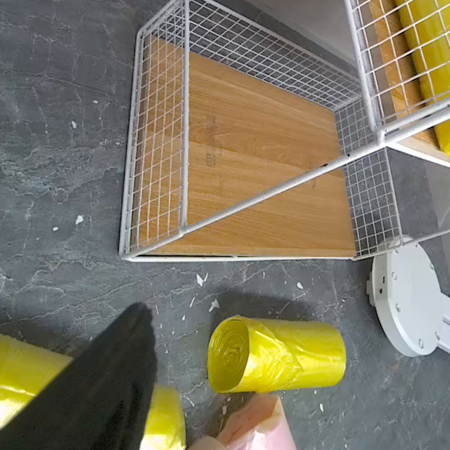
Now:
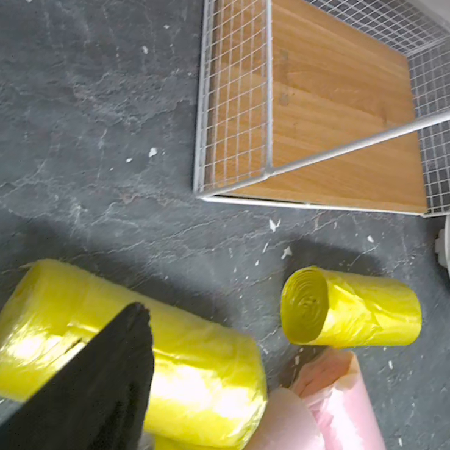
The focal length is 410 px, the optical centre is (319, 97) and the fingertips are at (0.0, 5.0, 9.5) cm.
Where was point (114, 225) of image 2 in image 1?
[39, 292]
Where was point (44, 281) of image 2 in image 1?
out of view
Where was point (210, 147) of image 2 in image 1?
[136, 210]
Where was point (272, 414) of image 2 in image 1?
out of view
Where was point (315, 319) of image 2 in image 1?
[238, 366]
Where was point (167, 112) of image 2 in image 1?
[95, 181]
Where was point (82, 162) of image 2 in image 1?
[9, 234]
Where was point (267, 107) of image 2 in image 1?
[184, 168]
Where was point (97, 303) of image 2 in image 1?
[17, 364]
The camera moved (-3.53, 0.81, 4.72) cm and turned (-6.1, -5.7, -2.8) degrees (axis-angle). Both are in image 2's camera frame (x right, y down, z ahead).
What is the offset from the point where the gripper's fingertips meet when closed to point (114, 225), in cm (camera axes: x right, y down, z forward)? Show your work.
In image 1: (39, 292)
Lens distortion: small
With the camera's turn undone = (39, 292) rotated by (6.1, 5.7, 2.8) degrees = (98, 220)
Disparity in x = 98 - 114 = -16 px
Pixels from centre = 98 - 319 = -221 px
Depth = (focal length * move right - pixels from centre * move ahead) / disparity = (410 * (-3.53) - (-221) * 4.72) / (-16) = (-1447.3 - (-1043.12)) / (-16) = -404.18 / (-16) = 25.3 cm
Right of the camera ≈ -12.7 cm
Down from the camera ≈ 7.4 cm
Offset = (right, down, depth) - fingertips = (-12.7, 7.4, 25.3) - (0.0, 5.0, 9.5) = (-12.7, 2.4, 15.8) cm
Between the fingers? no
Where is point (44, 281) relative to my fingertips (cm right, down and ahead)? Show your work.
In image 1: out of view, so can't triangulate
Estimated depth ≈ 18.1 cm
Right of the camera ≈ -12.2 cm
Down from the camera ≈ 7.6 cm
Offset = (right, down, depth) - fingertips = (-12.2, 7.6, 18.1) - (0.0, 5.0, 9.5) = (-12.2, 2.6, 8.6) cm
Between the fingers? no
